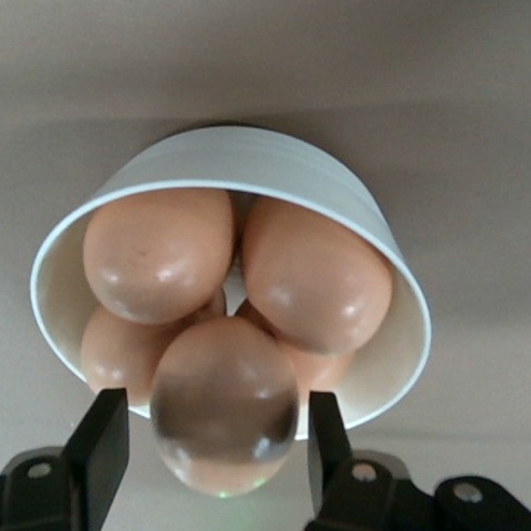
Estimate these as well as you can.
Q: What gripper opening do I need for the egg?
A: 4 cm
